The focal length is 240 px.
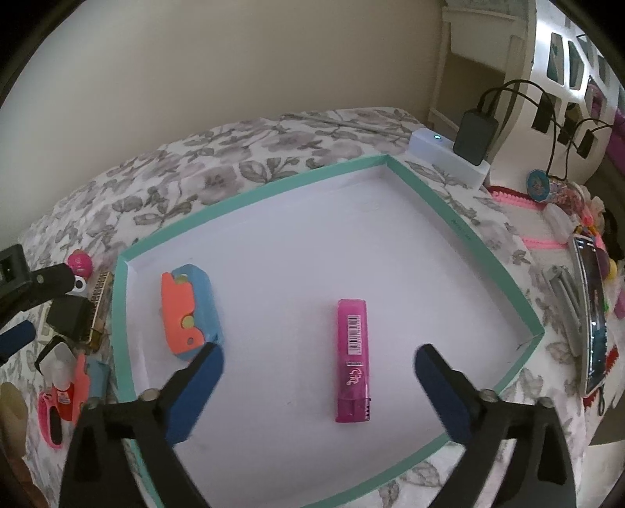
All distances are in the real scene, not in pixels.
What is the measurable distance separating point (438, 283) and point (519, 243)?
0.473 feet

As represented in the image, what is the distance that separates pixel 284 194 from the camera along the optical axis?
8.26 inches

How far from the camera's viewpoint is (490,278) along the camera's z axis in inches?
6.57

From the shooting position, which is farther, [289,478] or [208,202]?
[208,202]

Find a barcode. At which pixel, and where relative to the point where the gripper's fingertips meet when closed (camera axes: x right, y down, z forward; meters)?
(354, 335), offset (0.022, 0.001, 0.016)

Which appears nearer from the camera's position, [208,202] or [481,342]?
[481,342]

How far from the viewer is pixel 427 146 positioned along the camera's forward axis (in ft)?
0.857

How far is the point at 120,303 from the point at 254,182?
0.188 metres

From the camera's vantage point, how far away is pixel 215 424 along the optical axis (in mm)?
125

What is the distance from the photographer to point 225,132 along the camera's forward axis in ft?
1.112

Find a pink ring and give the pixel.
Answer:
(51,422)

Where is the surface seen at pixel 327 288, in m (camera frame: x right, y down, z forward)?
(0.008, 0.010, 0.176)

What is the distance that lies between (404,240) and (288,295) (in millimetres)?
110

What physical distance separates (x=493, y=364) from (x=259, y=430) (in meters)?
0.172

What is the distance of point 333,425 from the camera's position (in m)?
0.126

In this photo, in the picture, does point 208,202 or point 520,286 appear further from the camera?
point 208,202

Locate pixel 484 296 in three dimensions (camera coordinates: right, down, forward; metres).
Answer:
(0.142, 0.018, 0.167)

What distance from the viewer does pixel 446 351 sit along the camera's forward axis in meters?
0.146

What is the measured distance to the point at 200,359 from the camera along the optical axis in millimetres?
84

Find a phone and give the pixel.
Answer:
[594,313]

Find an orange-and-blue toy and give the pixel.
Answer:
(191, 309)
